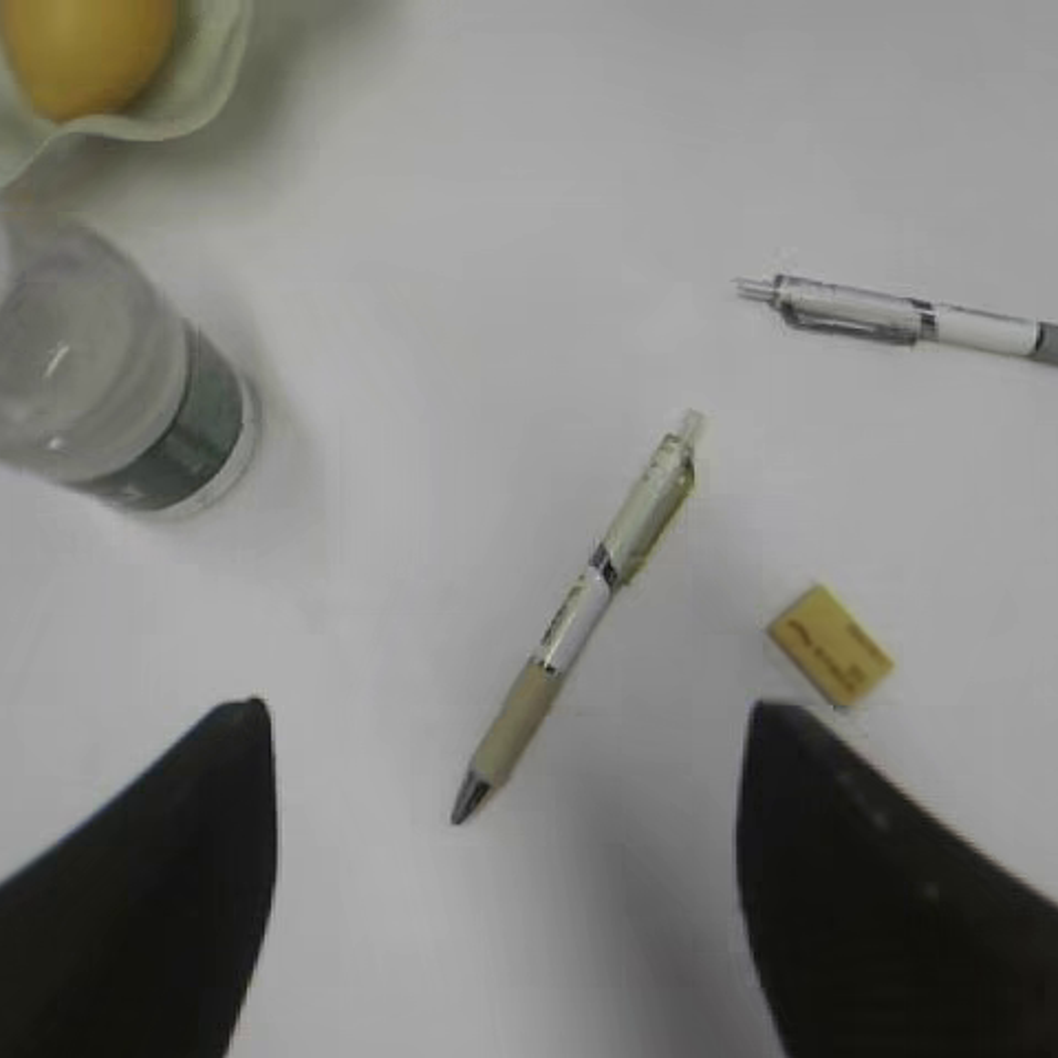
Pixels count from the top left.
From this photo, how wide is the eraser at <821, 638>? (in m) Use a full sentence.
The eraser at <821, 638> is roughly 0.023 metres across.
